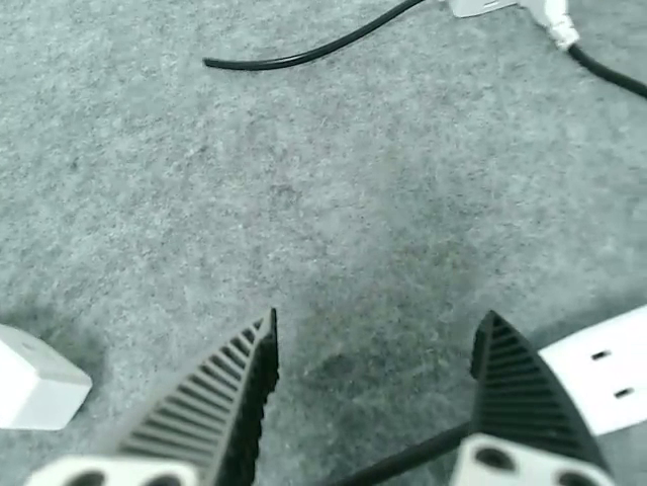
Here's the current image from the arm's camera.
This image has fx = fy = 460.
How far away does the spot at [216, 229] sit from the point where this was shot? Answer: 20.4 cm
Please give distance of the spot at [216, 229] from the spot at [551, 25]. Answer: 18.8 cm
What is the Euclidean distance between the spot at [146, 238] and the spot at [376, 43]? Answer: 15.4 cm
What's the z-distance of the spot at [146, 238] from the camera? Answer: 20.7 cm
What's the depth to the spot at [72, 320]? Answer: 19.4 cm
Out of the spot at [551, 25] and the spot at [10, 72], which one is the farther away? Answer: the spot at [10, 72]
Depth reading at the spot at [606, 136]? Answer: 20.0 cm
